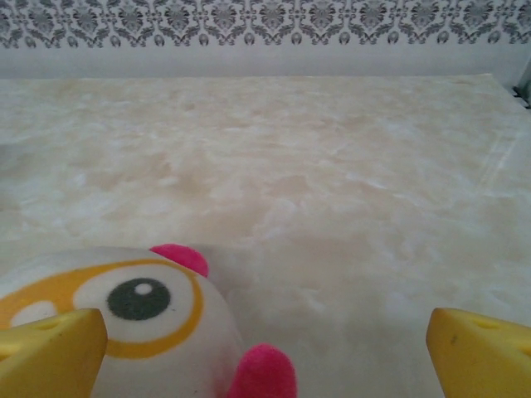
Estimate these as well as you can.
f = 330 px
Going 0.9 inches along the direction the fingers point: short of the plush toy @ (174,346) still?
no
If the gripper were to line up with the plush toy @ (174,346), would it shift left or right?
left
